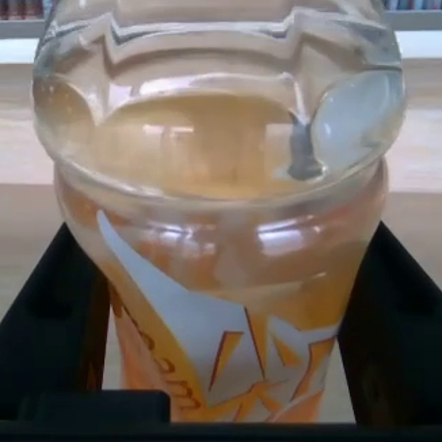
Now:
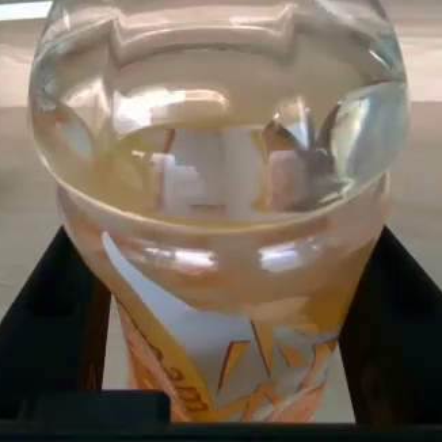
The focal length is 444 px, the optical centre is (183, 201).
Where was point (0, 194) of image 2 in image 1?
out of view
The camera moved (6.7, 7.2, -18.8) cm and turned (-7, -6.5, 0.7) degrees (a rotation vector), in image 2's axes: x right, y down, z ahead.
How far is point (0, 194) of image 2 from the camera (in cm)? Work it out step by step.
Same point in image 1: out of view, so can't triangulate
Estimated depth ≈ 49.0 cm
